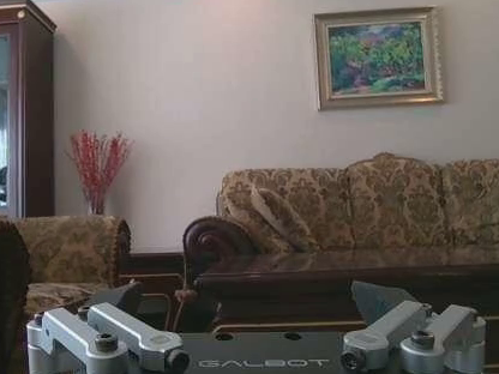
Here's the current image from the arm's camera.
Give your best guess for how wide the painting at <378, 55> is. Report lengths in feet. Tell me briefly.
The painting at <378, 55> is roughly 2.5 ft across.
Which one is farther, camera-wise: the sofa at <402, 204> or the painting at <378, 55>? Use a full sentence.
As for the sofa at <402, 204> and the painting at <378, 55>, the farther away is the painting.
